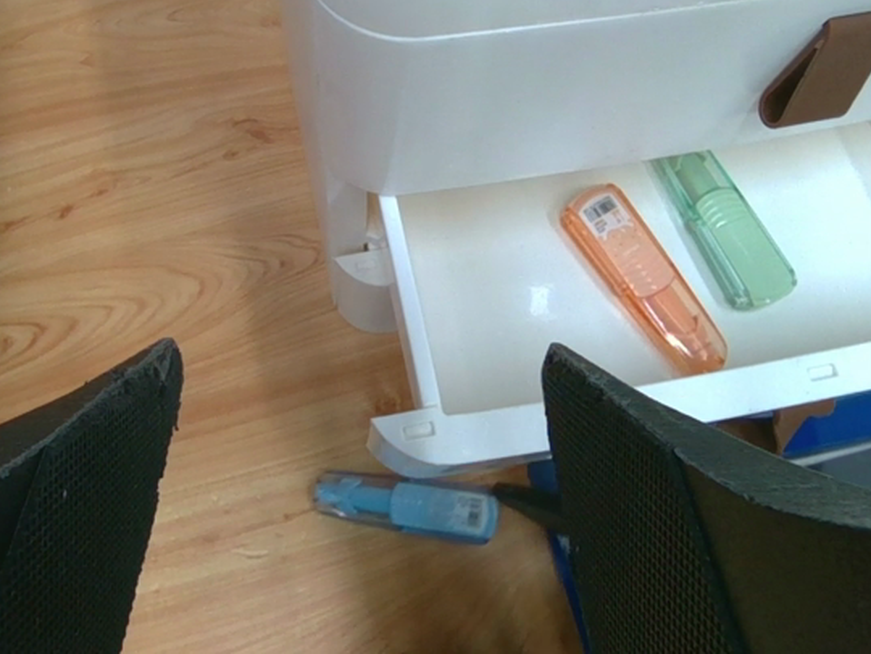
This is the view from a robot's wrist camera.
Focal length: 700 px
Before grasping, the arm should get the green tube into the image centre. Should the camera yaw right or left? right
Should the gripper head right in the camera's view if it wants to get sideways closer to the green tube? yes
